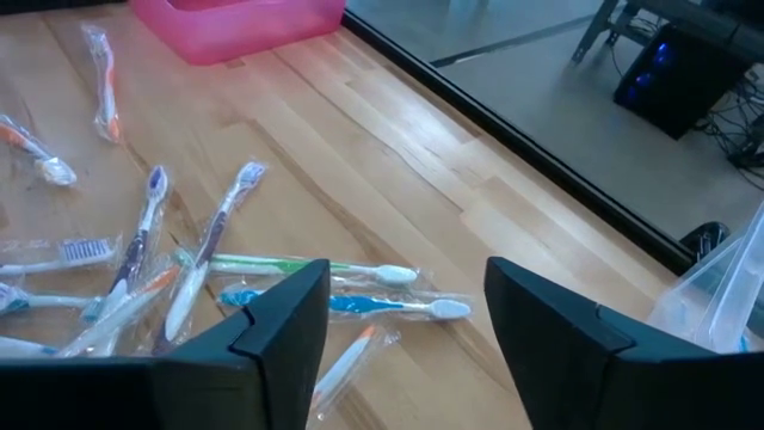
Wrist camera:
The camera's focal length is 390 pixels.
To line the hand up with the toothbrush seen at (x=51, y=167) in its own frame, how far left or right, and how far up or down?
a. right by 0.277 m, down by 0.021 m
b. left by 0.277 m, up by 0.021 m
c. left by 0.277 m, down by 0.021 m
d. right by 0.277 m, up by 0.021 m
c
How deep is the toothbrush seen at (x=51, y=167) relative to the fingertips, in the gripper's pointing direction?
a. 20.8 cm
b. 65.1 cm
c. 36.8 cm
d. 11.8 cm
a
